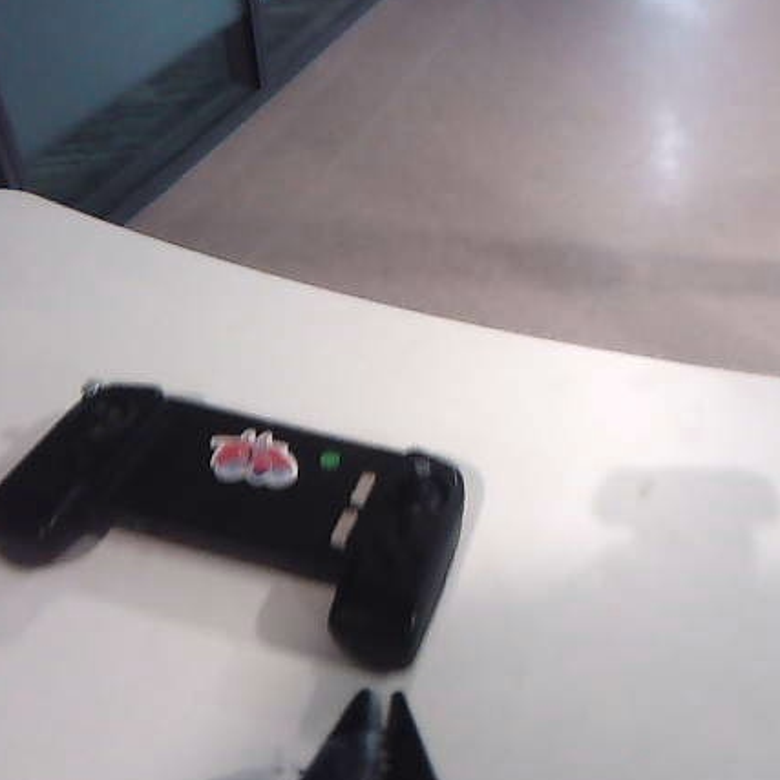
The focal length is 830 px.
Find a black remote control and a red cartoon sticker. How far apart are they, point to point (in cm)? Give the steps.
Black remote control: pixel (358, 516), depth ≈ 39.3 cm
Red cartoon sticker: pixel (260, 461), depth ≈ 42.8 cm
Offset in the image plane ≈ 5.9 cm
Depth offset = 42.8 - 39.3 = 3.5 cm
Total distance = √(offset in the image plane² + depth offset²) = √(5.9² + 3.5²) = 6.9 cm
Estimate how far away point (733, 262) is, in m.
1.74
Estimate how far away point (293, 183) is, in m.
1.93
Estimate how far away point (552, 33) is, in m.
2.60
